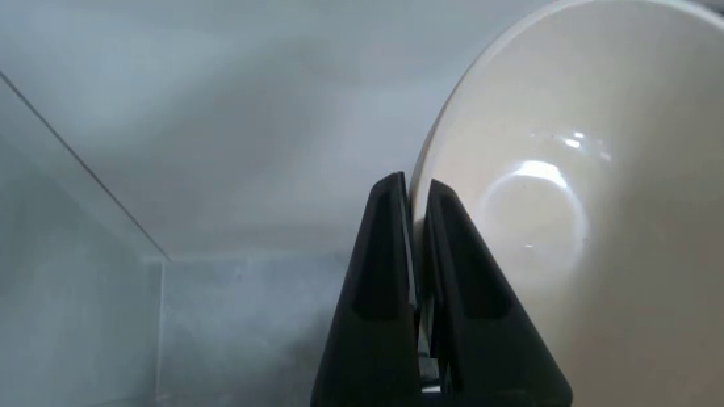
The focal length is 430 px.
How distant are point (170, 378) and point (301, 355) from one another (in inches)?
8.24

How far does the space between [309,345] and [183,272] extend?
24.9 centimetres

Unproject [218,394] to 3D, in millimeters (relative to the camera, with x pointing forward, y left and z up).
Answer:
(700, 232, -311)

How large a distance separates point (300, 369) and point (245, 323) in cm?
12.3

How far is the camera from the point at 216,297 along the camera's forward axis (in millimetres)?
737

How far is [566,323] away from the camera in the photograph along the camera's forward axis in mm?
174

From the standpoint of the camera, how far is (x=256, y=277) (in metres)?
0.759

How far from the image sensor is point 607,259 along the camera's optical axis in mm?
176

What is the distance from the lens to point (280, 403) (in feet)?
2.351

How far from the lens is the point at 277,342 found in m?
0.740

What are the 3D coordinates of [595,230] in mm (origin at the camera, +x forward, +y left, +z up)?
(178, -100, -11)

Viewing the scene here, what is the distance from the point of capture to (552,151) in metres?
0.176

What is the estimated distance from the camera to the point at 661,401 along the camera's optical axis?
0.488ft

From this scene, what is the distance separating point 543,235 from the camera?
0.178 meters

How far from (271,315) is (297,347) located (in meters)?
0.071

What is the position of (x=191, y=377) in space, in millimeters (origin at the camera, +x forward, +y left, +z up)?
(698, 275, -281)
